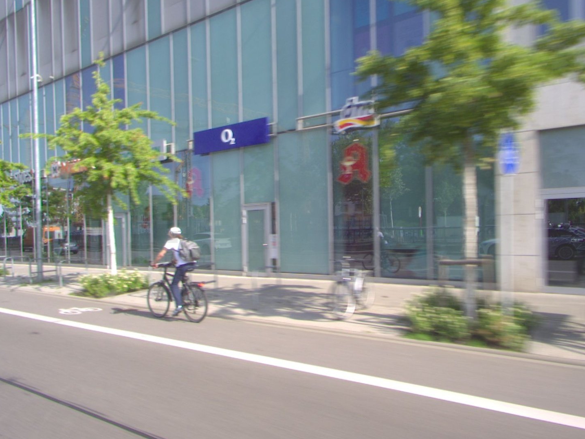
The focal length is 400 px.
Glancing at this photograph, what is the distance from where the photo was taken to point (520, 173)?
8989 millimetres

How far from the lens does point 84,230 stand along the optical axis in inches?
774

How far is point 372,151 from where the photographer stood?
1120 centimetres

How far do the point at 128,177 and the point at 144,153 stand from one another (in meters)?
1.78

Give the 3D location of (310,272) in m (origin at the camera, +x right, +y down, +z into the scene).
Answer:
(0.58, 1.60, 12.47)

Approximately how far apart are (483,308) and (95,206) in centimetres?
1126

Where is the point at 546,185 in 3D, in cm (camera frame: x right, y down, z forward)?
(573, -74, 877)

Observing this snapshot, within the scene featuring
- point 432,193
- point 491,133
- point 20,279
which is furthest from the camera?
point 20,279

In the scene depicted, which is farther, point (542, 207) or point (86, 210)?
point (86, 210)

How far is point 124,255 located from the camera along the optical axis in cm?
1801

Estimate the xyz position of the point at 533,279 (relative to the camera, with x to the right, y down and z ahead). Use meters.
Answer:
(5.50, 1.30, 8.82)

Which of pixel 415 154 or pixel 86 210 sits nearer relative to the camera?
pixel 415 154

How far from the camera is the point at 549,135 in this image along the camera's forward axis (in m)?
8.79

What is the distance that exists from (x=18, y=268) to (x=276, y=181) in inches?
583

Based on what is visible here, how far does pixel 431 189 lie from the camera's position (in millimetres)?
10541

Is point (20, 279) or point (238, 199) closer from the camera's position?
point (238, 199)

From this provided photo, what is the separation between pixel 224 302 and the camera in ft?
31.1

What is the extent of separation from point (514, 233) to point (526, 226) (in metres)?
0.30

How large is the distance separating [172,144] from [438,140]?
11434 millimetres

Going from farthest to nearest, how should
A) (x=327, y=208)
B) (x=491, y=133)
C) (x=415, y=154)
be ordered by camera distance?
(x=327, y=208) > (x=415, y=154) > (x=491, y=133)

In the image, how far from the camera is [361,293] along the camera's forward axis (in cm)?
842

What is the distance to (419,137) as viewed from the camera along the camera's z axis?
7.08 m

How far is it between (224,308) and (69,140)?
7.51 m
